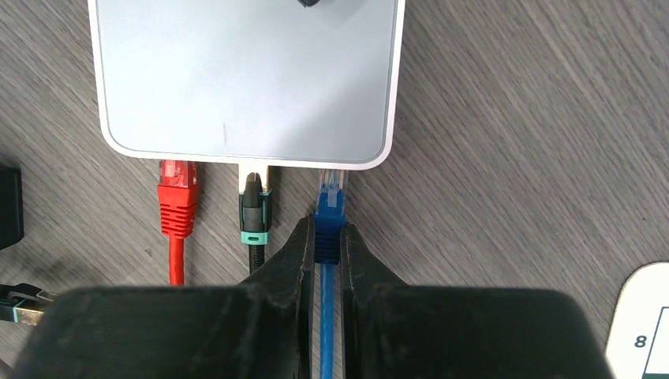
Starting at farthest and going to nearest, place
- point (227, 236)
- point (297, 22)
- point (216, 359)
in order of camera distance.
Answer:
point (227, 236) → point (297, 22) → point (216, 359)

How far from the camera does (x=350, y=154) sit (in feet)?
0.403

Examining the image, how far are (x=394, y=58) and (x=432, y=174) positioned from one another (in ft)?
0.177

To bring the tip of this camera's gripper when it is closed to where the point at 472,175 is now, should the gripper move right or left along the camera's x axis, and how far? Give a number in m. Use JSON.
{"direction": "right", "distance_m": 0.062}

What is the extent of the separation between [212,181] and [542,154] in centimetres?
14.2

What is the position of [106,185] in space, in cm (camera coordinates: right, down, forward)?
(-10.1, -0.2, 14.8)

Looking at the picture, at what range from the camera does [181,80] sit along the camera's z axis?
4.52 inches

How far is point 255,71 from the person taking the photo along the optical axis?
0.115 metres

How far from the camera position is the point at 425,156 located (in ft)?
0.475

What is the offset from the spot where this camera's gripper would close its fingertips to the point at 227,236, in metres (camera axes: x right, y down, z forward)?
(-0.046, 0.004, 0.004)

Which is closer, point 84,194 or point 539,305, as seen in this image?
point 539,305

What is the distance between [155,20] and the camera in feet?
0.362

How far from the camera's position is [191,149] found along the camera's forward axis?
121 millimetres

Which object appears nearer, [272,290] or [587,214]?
[272,290]

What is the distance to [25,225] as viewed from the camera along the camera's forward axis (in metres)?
0.153

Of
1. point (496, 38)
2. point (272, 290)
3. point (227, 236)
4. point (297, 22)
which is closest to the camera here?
point (272, 290)

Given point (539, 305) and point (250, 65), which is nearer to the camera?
point (539, 305)

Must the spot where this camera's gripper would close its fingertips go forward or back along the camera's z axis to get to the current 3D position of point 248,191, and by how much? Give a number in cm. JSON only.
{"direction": "back", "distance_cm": 1.8}

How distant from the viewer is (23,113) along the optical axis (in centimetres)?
14.1

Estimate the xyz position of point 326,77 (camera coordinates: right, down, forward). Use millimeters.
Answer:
(-4, -38, 116)

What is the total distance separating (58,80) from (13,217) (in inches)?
2.48

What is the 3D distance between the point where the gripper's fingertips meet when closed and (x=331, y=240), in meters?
0.024

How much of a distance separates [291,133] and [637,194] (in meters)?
0.152

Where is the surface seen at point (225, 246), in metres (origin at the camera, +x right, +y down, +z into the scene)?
(-0.051, 0.026, 0.155)

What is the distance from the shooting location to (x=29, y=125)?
142 mm

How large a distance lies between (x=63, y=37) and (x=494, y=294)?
174 millimetres

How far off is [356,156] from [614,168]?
11.5 cm
